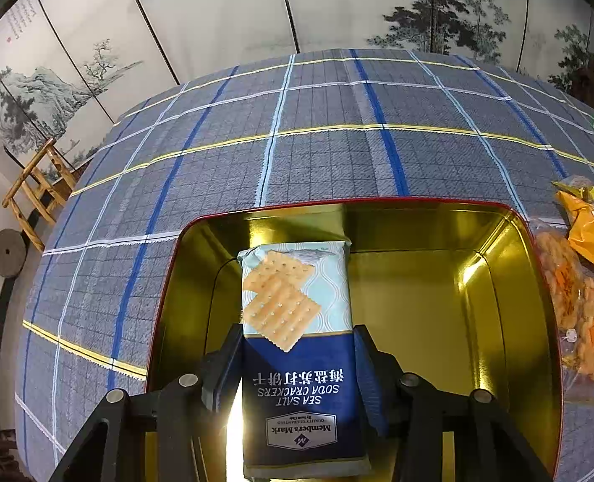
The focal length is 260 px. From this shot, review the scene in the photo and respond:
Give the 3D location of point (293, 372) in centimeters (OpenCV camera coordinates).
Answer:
(-0.1, 5.3, 9.5)

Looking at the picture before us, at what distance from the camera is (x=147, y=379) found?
0.08 meters

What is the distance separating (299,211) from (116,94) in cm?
130.5

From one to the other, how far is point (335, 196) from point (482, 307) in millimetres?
121

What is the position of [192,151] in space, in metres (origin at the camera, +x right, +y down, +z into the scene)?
(-0.112, -0.099, 0.251)

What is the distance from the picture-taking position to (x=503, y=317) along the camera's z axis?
10.3cm

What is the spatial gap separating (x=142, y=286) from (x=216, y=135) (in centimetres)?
17.5

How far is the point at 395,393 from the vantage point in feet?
0.22

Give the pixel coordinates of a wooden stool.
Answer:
(37,185)

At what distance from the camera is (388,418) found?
0.06 m

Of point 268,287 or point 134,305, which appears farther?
point 134,305

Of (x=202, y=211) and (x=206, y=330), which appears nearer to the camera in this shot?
(x=206, y=330)

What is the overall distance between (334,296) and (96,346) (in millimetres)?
193

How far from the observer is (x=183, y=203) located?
208 mm

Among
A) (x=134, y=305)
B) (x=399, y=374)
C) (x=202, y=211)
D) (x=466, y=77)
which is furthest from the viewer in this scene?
(x=466, y=77)

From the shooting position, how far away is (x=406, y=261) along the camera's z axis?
141 mm

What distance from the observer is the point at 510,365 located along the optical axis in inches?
3.53

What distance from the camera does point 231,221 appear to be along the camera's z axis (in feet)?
0.41
